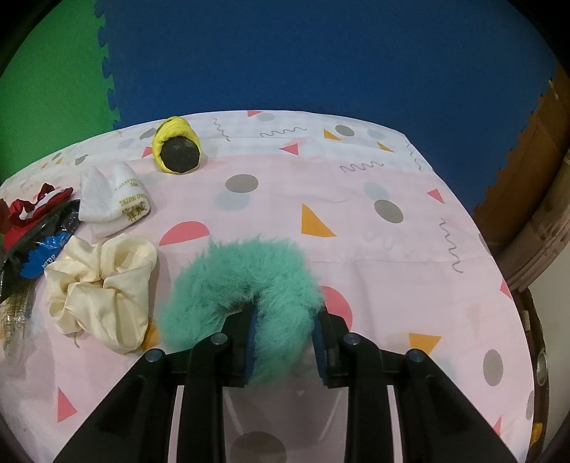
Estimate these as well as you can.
(1) For the log: distance between the folded white towel @ x=110, y=199 and the furry teal scrunchie @ x=246, y=281 in centimetres? Reply in plain English.
Solution: Roughly 13.9 centimeters in a straight line.
(2) Guess how far the folded white towel @ x=110, y=199 is from the lens. Answer in centimetres. Reply in plain English.
Solution: 13.6 centimeters.
(3) How far off is the point at x=446, y=242 from whoever took this picture in centimetres? Reply in plain English.
Solution: Estimated at 17.1 centimeters.
(4) Where along the depth axis is the cream satin scrunchie @ x=99, y=289, counting from the camera in centimetres? Reply in plain English.
Solution: Looks like 9.2 centimeters.
(5) Does the gap between the lens and the furry teal scrunchie @ x=246, y=281 exceed 4.2 centimeters?
Solution: yes
(6) Which is the more faraway one, the point at x=268, y=316 or the point at x=186, y=99? Reply in plain English.
Solution: That would be the point at x=186, y=99.
(7) Roughly how far is the cream satin scrunchie @ x=99, y=289 from the point at x=446, y=242 in the actual scene in centimetres? Reply in plain English.
Solution: It comes to 27.7 centimeters.
